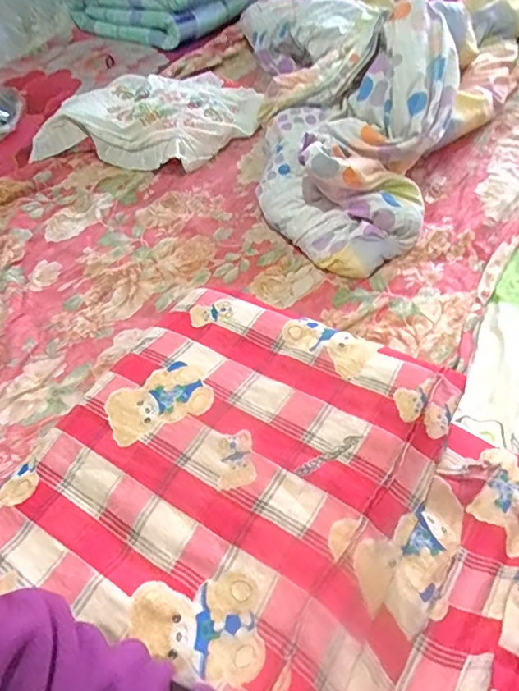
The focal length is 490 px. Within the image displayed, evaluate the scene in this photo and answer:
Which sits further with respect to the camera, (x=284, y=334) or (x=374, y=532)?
(x=284, y=334)

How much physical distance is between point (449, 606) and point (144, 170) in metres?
1.000

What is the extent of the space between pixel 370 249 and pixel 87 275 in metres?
0.506

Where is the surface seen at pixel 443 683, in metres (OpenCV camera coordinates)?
(0.162, 0.298, 0.435)

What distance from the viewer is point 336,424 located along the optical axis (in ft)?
1.735

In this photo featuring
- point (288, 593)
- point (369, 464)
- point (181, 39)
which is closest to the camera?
point (288, 593)

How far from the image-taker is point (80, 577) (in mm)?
454

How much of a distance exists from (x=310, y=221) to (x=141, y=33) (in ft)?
3.824

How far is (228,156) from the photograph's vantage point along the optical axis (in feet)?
3.630

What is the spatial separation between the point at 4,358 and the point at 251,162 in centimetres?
64.4

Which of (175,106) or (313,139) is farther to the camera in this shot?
(175,106)

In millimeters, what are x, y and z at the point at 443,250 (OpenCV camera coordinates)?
(312, -160, 835)

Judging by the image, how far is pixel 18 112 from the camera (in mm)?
1307

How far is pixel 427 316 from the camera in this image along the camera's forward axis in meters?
0.745

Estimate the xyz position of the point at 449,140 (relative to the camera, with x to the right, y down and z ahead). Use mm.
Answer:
(401, -432, 1040)

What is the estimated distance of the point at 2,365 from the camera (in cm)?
76.9

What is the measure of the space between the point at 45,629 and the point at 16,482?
0.884 feet

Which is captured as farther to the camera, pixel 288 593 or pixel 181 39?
pixel 181 39

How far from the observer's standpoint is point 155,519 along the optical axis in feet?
1.584

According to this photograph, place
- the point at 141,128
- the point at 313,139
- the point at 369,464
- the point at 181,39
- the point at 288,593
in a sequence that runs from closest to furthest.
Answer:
the point at 288,593, the point at 369,464, the point at 313,139, the point at 141,128, the point at 181,39

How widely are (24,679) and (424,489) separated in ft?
1.192

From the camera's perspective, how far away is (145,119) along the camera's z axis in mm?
1094

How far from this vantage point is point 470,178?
0.947 meters
